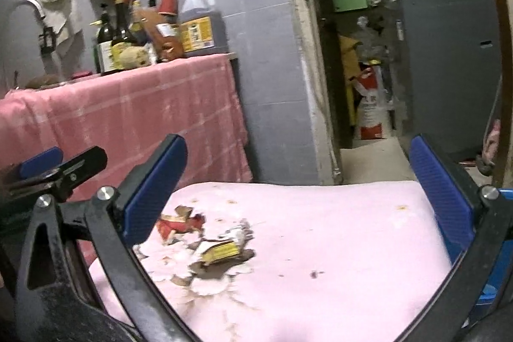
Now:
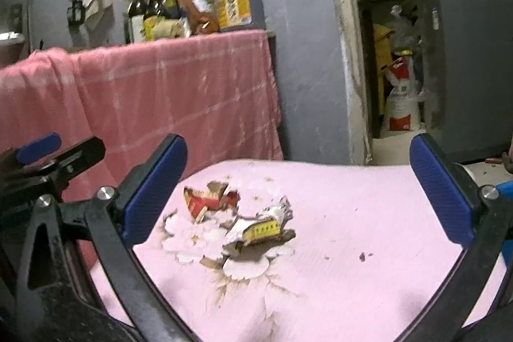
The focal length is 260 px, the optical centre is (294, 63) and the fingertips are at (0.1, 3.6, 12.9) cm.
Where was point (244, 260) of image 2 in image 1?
[209, 278]
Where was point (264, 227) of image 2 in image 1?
[223, 249]
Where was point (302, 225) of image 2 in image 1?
[262, 245]
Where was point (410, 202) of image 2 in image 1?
[365, 219]
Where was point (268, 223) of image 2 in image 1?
[227, 245]
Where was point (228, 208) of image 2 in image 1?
[195, 230]
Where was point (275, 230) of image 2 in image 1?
[234, 251]
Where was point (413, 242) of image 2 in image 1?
[364, 259]
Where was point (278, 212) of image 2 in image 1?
[239, 233]
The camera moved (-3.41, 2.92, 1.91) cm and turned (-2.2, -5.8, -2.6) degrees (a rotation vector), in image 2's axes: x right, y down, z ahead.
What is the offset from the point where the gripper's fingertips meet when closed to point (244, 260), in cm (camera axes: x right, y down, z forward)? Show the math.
Same point in image 1: (209, 278)
Lens distortion: too large to triangulate
Estimated depth ~ 20.7 cm
Right of the camera ~ -5.2 cm
Down from the camera ~ 20.3 cm
Offset = (right, down, depth) - fingertips = (-5.2, 20.3, 20.7) - (0.1, 3.6, 12.9) = (-5.3, 16.7, 7.8) cm
If I closed now, would that point be between the fingertips? no
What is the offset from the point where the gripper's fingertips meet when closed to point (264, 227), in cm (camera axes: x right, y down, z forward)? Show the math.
Same point in image 1: (223, 249)
Lens distortion: too large to triangulate
Estimated depth ~ 22.8 cm
Right of the camera ~ -3.1 cm
Down from the camera ~ 17.0 cm
Offset = (right, down, depth) - fingertips = (-3.1, 17.0, 22.8) - (0.1, 3.6, 12.9) = (-3.2, 13.4, 9.9) cm
If I closed now, would that point be between the fingertips? no
